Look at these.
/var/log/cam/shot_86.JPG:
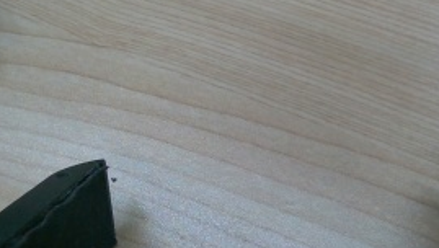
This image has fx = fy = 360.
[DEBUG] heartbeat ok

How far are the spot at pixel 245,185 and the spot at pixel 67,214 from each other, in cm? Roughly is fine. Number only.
5
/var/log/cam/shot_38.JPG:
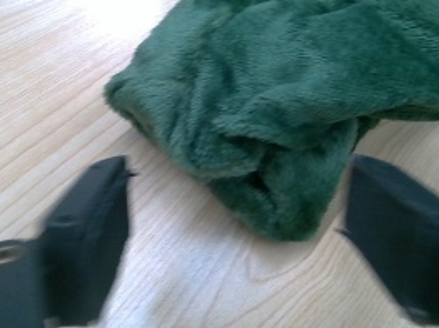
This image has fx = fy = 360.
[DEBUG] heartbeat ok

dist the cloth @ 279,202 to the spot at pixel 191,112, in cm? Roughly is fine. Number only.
5
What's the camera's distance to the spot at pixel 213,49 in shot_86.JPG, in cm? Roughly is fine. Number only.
13
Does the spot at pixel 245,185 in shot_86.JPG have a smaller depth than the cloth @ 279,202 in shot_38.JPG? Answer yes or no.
yes
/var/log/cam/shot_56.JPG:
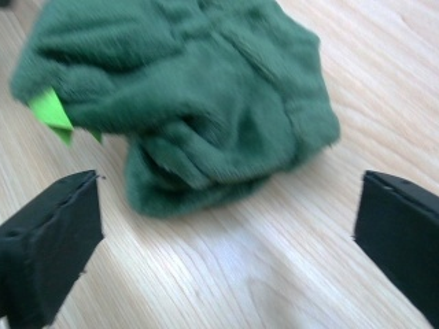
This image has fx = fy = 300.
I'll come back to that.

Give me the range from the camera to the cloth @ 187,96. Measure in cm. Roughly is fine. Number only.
12
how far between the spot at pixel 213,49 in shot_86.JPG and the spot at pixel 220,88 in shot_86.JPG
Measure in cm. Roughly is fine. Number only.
2
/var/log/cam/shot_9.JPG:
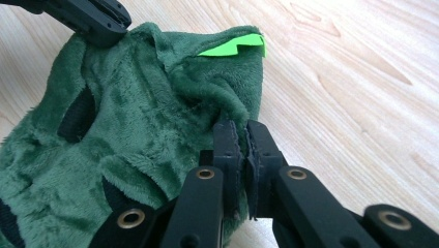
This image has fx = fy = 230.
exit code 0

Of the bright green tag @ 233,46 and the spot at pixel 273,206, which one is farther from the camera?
bright green tag @ 233,46
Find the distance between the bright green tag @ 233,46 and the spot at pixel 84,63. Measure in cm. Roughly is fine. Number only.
10
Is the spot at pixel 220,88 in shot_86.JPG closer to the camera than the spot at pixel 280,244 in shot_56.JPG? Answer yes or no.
yes
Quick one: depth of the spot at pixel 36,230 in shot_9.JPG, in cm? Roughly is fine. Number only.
11
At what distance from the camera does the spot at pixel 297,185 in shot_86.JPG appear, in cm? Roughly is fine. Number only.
10
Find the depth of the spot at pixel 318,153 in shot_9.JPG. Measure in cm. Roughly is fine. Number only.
17
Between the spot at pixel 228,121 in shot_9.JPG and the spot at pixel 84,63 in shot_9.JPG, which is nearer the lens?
spot at pixel 228,121 in shot_9.JPG
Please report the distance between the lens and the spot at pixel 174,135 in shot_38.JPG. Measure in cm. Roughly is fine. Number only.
13
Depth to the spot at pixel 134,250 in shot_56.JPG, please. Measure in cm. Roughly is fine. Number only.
15
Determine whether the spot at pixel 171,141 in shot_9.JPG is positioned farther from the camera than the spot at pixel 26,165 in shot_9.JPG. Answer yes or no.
no
